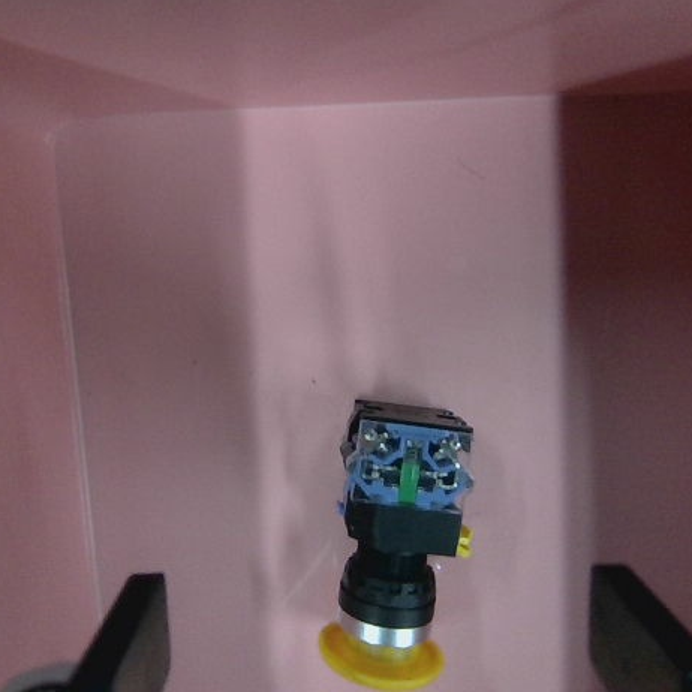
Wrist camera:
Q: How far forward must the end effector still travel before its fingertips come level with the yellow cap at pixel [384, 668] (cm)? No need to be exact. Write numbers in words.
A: Four centimetres.
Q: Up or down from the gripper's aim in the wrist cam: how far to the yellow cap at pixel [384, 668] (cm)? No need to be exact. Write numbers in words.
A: Down four centimetres.
